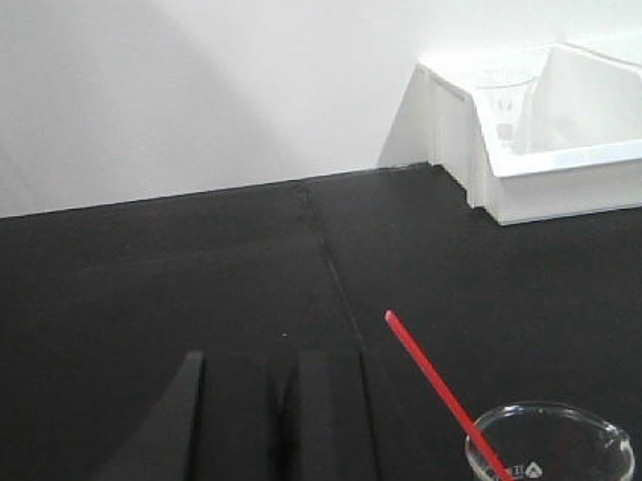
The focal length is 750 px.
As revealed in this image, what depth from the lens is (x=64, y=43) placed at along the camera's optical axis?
0.75 meters

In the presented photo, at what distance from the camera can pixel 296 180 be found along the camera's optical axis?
2.715 ft

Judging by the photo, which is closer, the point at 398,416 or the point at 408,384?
the point at 398,416

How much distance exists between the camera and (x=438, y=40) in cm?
80.2

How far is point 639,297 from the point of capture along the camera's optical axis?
0.53m

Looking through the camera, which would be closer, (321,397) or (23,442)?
(321,397)

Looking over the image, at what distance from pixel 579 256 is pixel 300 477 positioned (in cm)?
55.1

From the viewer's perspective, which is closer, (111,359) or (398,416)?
(398,416)

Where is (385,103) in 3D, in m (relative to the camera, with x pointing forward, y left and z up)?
(0.820, -0.071, 0.151)

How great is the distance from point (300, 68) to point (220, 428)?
2.389 ft

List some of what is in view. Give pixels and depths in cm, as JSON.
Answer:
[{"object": "red spoon", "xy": [474, 425], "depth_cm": 30.6}]

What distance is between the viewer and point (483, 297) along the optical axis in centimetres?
54.8

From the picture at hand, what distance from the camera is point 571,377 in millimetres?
450

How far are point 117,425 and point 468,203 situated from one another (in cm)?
39.5

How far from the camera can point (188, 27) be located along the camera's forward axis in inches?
29.88

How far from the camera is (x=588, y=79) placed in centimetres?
72.9

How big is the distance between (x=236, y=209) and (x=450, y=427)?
39.8cm

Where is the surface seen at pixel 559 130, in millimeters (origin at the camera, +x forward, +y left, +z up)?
(774, -242, 112)
